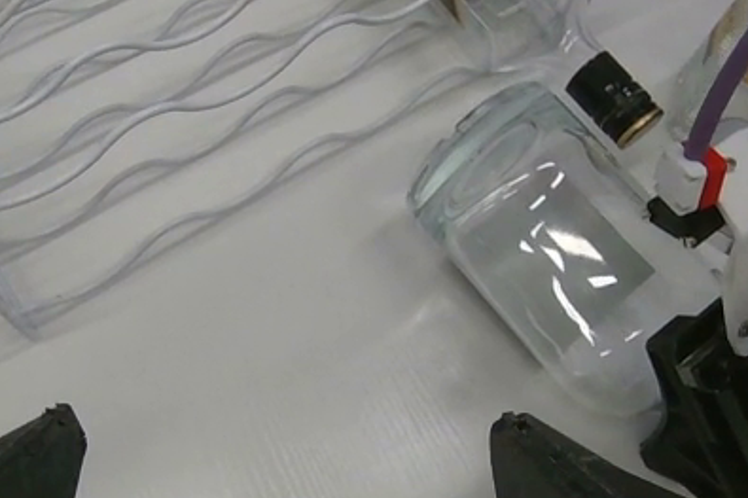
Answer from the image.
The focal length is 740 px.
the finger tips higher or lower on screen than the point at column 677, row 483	higher
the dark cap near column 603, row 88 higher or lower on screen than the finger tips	higher
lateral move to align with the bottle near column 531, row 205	right by 4.6 inches
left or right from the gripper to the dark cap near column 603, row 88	right
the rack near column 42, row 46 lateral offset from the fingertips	left by 6.3 inches
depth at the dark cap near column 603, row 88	15.5 inches
